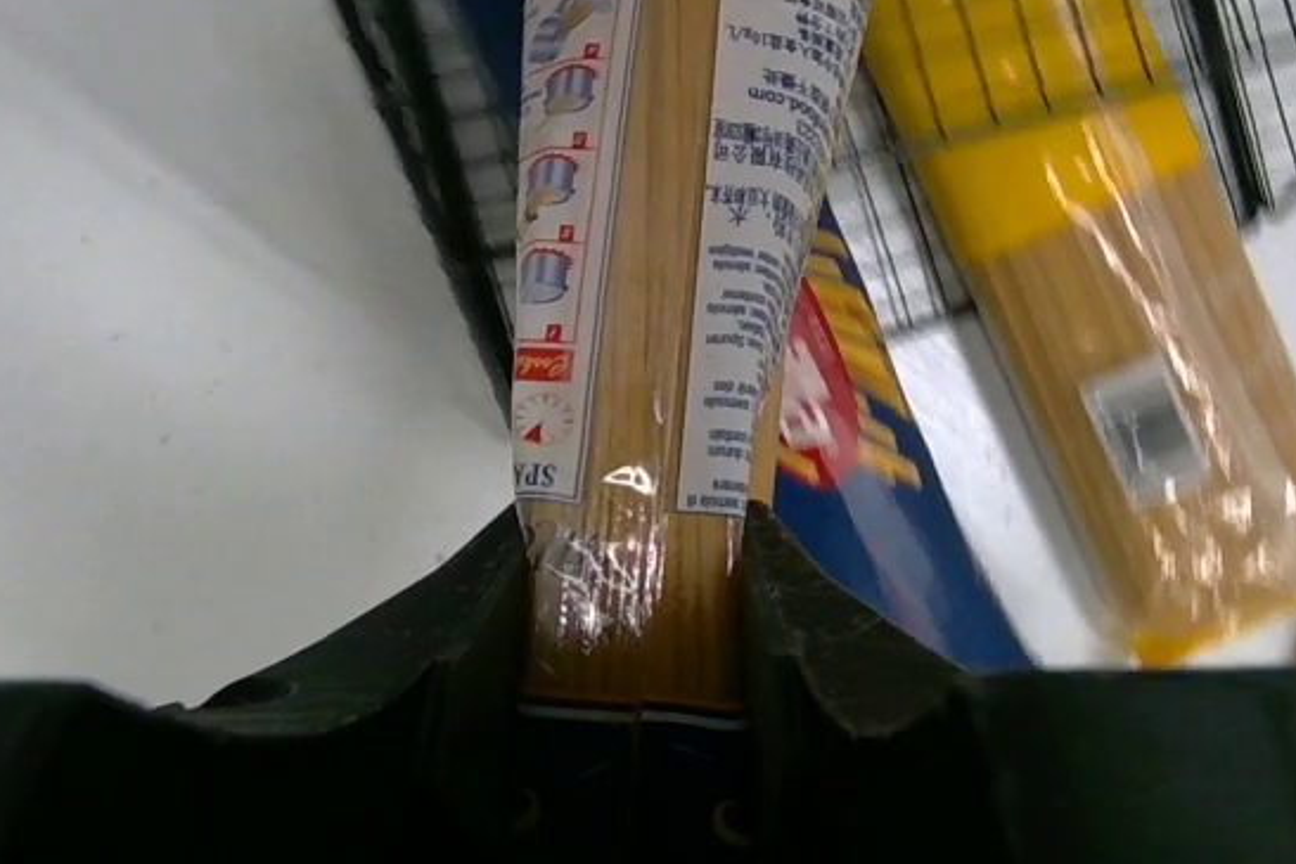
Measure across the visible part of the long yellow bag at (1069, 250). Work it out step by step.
Real size ≈ 7.8 cm
Opposite edges: (974, 293), (1216, 184)
Size in the image = √((1216 - 974)² + (293 - 184)²) = 265 px
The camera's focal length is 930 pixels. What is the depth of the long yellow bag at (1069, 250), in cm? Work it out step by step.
Depth = focal length × real size / size in the image = 930 × 7.8 / 265 = 27.4 cm
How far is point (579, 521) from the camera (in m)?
0.125
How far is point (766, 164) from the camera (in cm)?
13.6
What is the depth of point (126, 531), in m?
0.263
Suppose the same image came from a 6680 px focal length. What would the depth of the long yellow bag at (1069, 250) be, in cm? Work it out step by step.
Depth = focal length × real size / size in the image = 6680 × 7.8 / 265 = 196.6 cm
